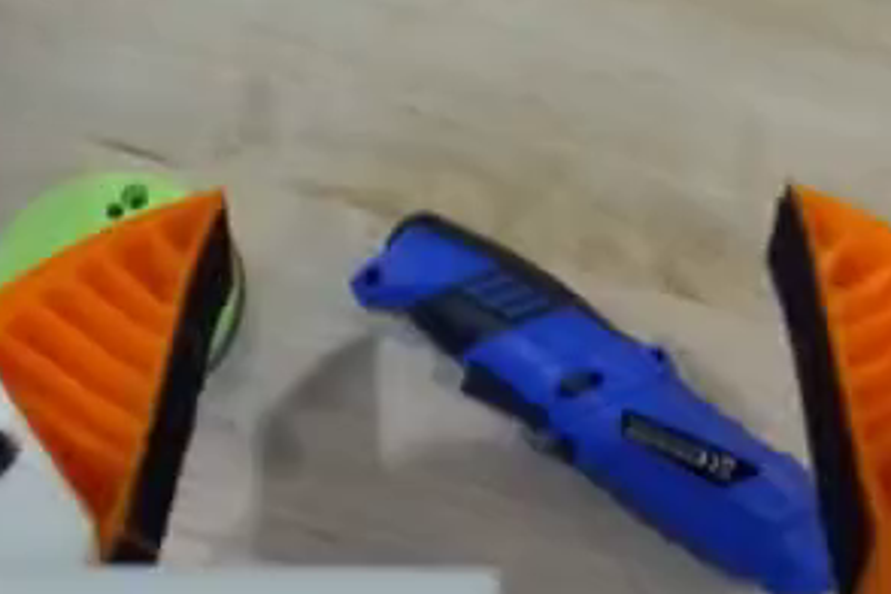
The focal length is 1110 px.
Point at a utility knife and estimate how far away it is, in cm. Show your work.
Position in the image: (601, 404)
Opposite edges: (568, 464), (654, 347)
Size in the image = √((654 - 568)² + (464 - 347)²) = 145 px
Real size ≈ 4.9 cm
Distance from the camera = focal length × real size / size in the image = 1110 × 4.9 / 145 = 37.5 cm
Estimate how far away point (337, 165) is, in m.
0.45
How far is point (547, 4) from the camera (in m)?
0.48
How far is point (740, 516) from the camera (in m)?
0.35
